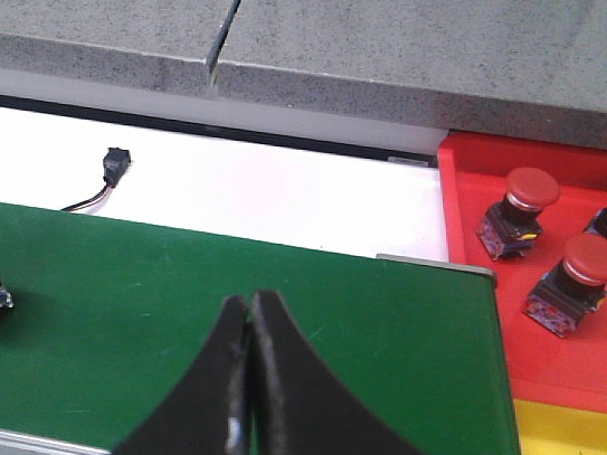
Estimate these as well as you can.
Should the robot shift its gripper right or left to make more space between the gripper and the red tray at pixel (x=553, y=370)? Left
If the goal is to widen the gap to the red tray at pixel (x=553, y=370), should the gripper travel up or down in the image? Up
